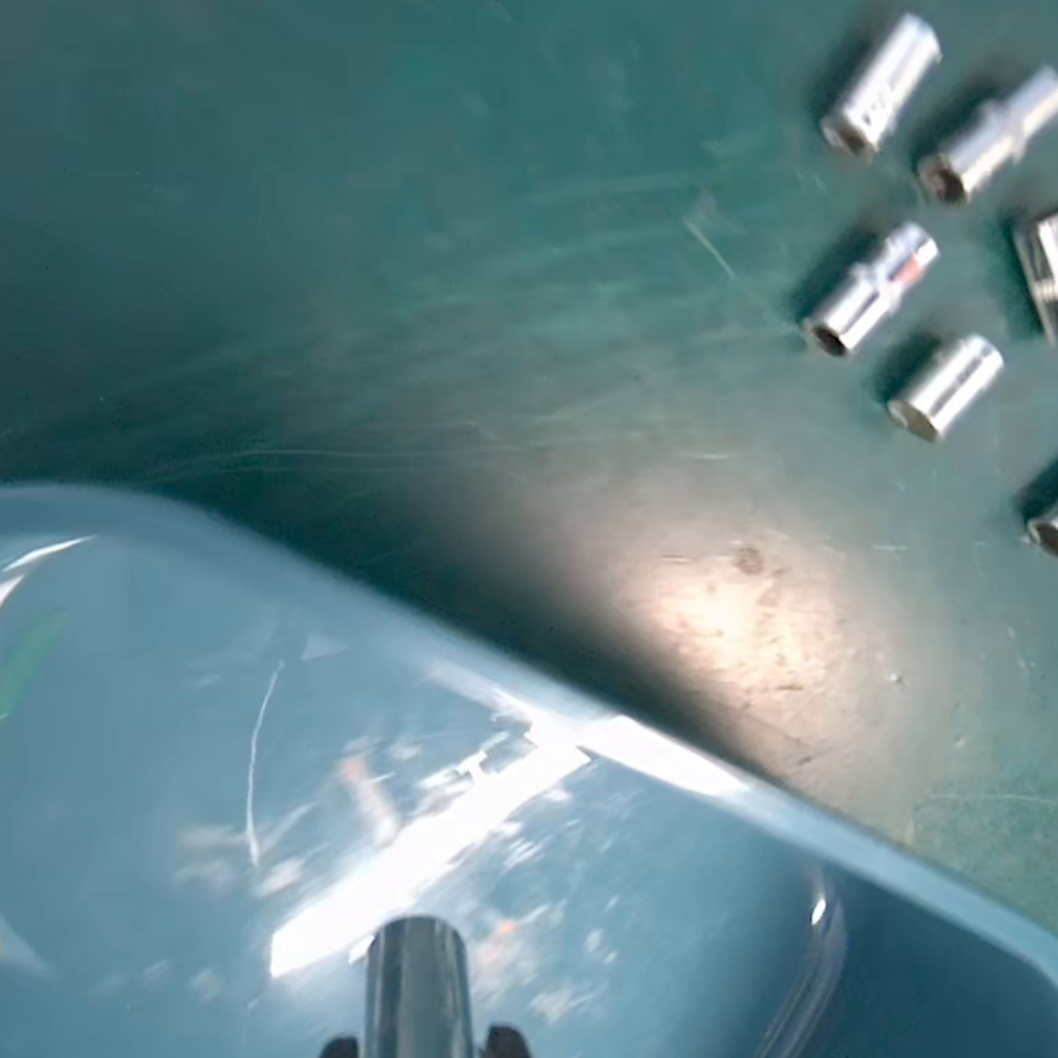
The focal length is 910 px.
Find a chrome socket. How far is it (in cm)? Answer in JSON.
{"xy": [889, 270], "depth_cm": 19.1}
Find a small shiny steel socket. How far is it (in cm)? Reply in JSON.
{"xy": [997, 135], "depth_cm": 18.4}
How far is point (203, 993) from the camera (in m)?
0.200
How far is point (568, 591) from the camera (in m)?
0.195
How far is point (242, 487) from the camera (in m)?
0.178
